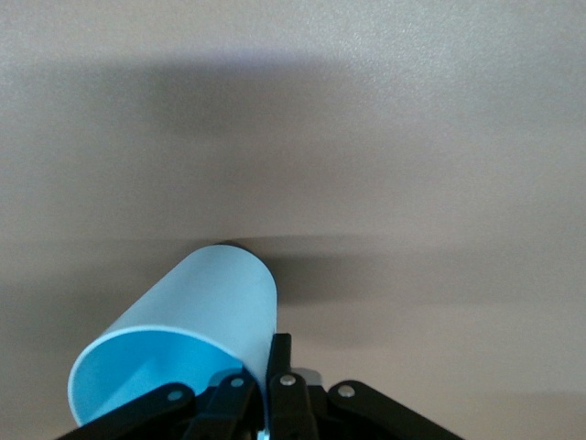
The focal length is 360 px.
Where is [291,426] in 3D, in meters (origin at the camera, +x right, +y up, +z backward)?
(-0.001, -0.051, -0.088)

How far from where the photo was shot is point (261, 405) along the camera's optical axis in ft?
0.414

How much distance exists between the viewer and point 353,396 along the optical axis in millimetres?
105

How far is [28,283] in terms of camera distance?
20.6 cm

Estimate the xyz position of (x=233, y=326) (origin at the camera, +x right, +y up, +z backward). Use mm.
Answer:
(-22, -38, -128)

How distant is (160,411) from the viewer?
101 millimetres

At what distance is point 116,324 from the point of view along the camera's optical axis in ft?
0.400

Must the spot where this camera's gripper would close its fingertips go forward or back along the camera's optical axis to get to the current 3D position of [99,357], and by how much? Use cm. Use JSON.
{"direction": "back", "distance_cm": 2.5}

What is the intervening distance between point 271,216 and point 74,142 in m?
0.103

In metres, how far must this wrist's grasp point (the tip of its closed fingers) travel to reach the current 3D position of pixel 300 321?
0.049

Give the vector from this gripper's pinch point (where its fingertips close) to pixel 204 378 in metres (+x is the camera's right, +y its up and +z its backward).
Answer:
(-0.036, -0.021, -0.018)

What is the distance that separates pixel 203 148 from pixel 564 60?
16.5 cm

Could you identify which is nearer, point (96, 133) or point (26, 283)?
point (96, 133)

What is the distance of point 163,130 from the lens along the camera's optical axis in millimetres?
168

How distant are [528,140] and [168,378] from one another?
20.8 centimetres

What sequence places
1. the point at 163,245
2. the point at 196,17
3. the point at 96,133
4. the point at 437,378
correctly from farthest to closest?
1. the point at 437,378
2. the point at 163,245
3. the point at 96,133
4. the point at 196,17

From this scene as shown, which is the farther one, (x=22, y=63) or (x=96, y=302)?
(x=96, y=302)

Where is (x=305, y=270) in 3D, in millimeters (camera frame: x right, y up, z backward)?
(6, -27, -198)

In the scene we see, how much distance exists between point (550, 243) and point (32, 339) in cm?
31.2

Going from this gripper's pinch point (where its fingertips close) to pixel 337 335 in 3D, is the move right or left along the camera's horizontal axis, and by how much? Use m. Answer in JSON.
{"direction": "right", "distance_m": 0.036}

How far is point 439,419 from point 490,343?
0.071 m

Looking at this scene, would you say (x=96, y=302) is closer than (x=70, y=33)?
No

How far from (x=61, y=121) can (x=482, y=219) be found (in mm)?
214

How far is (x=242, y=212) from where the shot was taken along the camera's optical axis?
184 millimetres

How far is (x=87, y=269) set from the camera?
0.201m

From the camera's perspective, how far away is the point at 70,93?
0.163 m

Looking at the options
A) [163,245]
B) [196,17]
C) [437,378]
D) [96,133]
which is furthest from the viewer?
[437,378]
